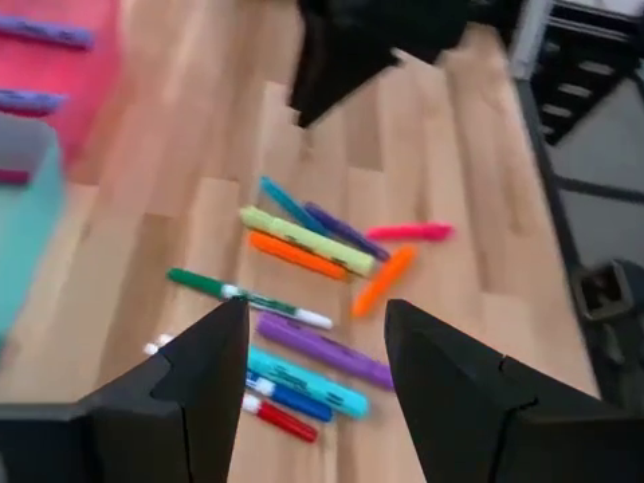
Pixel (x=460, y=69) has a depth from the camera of 573 millimetres.
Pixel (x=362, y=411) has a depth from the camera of 313 millimetres.
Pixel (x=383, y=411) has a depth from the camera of 332 millimetres.
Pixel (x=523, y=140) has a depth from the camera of 530 millimetres.
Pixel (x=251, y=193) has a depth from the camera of 401 millimetres.
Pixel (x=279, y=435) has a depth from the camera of 306 millimetres.
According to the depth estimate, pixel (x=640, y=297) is 375 millimetres from the camera.
